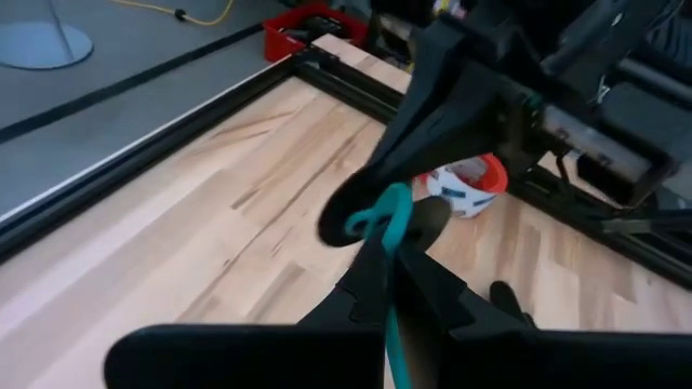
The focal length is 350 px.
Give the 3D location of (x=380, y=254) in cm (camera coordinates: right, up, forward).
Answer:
(0.8, -1.5, 9.2)

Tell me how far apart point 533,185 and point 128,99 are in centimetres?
170.1

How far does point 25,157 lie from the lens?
125.0cm

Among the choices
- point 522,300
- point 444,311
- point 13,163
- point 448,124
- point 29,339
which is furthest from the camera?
point 13,163

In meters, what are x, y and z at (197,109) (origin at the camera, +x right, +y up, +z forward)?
(-0.187, 0.109, 0.429)

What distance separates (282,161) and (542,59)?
0.325 metres

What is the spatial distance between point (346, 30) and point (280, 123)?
1.994 m

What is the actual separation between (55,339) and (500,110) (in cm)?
33.7

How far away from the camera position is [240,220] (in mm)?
364

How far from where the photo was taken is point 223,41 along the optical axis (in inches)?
81.67

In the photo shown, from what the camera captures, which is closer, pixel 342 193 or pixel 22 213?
pixel 342 193

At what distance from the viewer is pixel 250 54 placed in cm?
204.9

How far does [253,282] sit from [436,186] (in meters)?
0.249

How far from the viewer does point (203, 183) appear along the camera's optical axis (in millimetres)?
382

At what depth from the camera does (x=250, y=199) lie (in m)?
0.386

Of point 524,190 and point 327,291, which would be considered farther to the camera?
point 524,190

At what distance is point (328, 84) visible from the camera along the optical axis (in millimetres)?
551

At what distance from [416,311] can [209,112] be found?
42.8 centimetres

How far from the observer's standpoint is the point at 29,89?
1.461 m

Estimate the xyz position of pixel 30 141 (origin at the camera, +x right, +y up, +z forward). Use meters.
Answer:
(-1.193, 0.214, 1.298)

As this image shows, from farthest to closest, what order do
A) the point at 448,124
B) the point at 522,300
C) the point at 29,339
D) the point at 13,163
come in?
the point at 13,163, the point at 522,300, the point at 29,339, the point at 448,124

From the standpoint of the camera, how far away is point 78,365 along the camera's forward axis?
25.2 cm

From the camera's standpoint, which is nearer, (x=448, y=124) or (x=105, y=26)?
(x=448, y=124)
